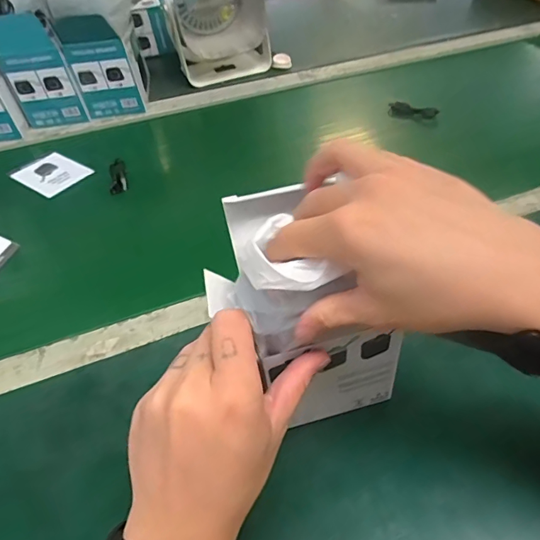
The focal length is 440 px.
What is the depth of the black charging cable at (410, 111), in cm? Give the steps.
Opposite edges: (388, 104), (439, 113)
Actual span ≈ 8.3 cm
Span in the image = sqrt((439 - 388)^2 + (113 - 104)^2) = 52 px
Depth = focal length * actual span / span in the image = 440 * 8.3 / 52 = 70.2 cm
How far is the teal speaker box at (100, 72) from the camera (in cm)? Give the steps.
Opposite edges: (85, 15), (128, 114)
Actual span ≈ 16.6 cm
Span in the image = sqrt((128 - 85)^2 + (114 - 15)^2) = 108 px
Depth = focal length * actual span / span in the image = 440 * 16.6 / 108 = 67.6 cm
